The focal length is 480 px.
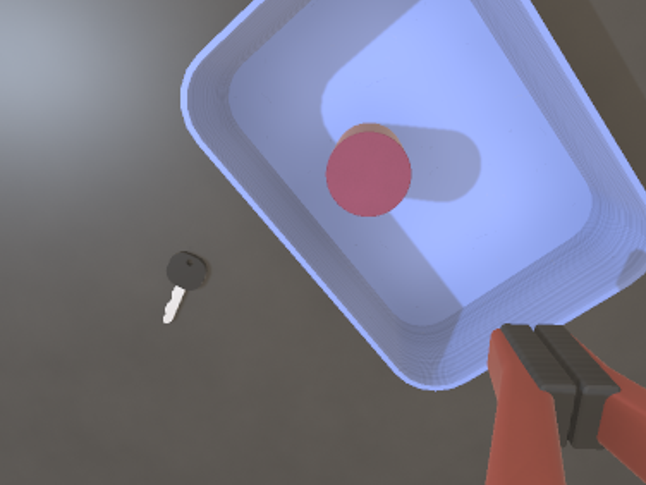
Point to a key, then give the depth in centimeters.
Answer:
[182,279], 26.2 centimeters

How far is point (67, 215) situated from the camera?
260 millimetres

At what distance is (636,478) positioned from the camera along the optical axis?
0.281 m

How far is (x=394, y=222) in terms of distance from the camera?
24.2cm

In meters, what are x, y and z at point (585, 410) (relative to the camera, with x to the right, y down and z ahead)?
(0.050, 0.032, 0.089)

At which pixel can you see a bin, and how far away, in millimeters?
[466, 124], 224 millimeters

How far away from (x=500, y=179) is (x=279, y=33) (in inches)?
4.85

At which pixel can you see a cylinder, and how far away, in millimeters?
(368, 171), 190 millimeters

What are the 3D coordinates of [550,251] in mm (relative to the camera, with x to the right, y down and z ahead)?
(115, 5, 239)

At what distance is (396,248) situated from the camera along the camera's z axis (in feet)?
0.807

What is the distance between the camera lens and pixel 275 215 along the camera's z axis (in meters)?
0.198

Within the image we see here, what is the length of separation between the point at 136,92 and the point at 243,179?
8.7cm

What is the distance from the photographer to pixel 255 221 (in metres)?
0.252

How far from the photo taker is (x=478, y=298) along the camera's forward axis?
0.819 feet

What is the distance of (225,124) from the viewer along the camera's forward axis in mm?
217
